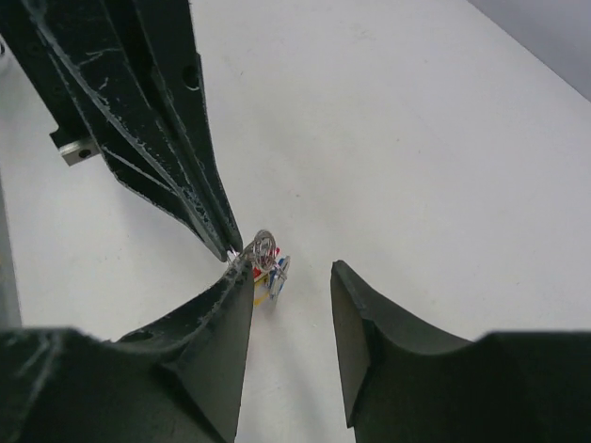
Which is farther away in this picture, the surface at (403, 326) or the surface at (80, 104)? Answer in a sentence.

Comparing the surface at (403, 326) with the surface at (80, 104), the object at greater depth is the surface at (80, 104).

How far away from the viewer does the surface at (233, 241) sit? Answer in a sentence.

The surface at (233, 241) appears at a camera distance of 6.9 inches.

Work out how far the surface at (71, 197) is from the camera's viewpoint. Answer in a sentence.

Seen from the camera, the surface at (71, 197) lies at a depth of 13.5 inches.

Depth reading at the surface at (360, 138)? Answer in a sentence.

From the viewpoint of this photo, the surface at (360, 138) is 16.6 inches away.

is the camera less than 10 inches away from the surface at (179, 191)

Yes.

What is the depth value of the surface at (362, 165)? Answer in a sentence.

The camera is separated from the surface at (362, 165) by 15.8 inches.

Judging from the image, how far is the surface at (233, 241) from the surface at (362, 165)? Answer in a sentence.

The direct distance between the surface at (233, 241) and the surface at (362, 165) works out to 10.1 inches.

Checking: how far is the surface at (71, 197) from the surface at (403, 326)? Answer in a sentence.

A string stretched from the surface at (71, 197) to the surface at (403, 326) would measure 14.0 inches.

